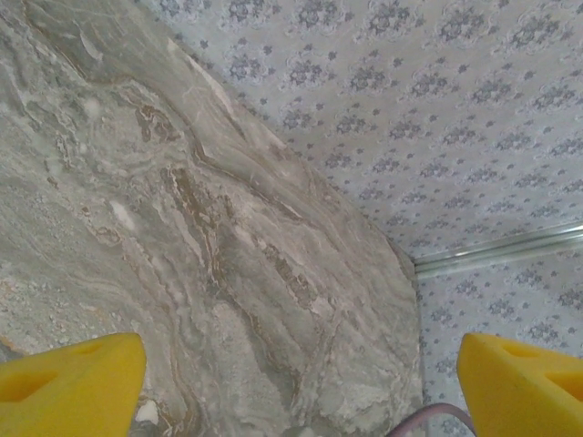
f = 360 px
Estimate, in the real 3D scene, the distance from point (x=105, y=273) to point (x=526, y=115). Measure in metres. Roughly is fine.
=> Straight line: 0.59 metres.
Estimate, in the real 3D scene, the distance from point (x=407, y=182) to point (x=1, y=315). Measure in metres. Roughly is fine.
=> Straight line: 0.61 metres.
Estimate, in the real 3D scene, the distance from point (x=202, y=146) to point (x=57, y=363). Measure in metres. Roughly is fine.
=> Straight line: 0.40 metres.
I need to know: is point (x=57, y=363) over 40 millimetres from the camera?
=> Yes
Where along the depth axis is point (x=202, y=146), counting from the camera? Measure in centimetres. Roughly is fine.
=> It's roughly 45 centimetres from the lens.
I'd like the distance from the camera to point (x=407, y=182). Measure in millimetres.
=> 677 millimetres from the camera.
